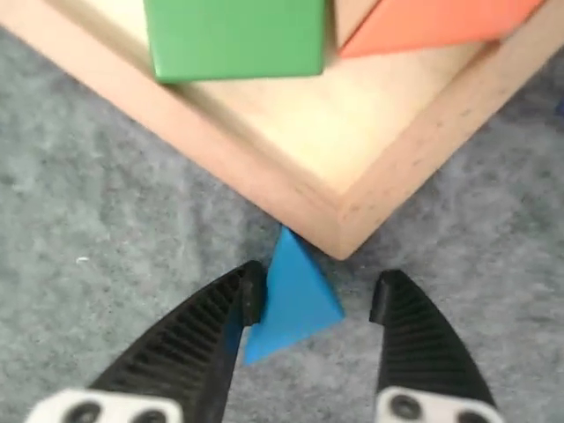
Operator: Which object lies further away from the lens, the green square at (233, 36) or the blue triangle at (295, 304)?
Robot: the blue triangle
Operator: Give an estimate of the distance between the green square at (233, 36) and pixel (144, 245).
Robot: about 6.3 cm
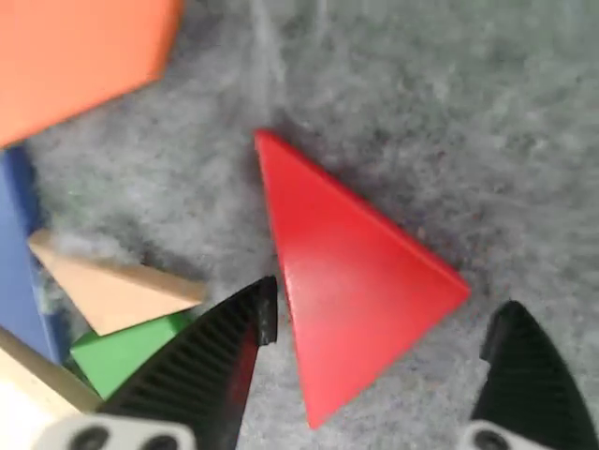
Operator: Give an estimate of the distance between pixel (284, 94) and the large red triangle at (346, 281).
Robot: about 5.0 cm
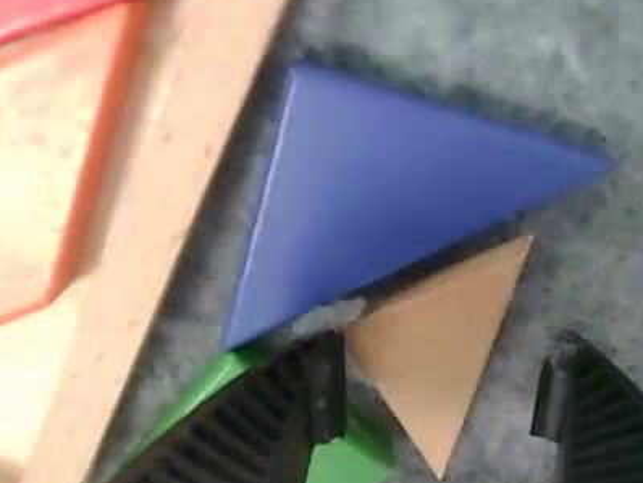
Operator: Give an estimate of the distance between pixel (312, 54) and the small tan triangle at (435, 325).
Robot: about 4.5 cm
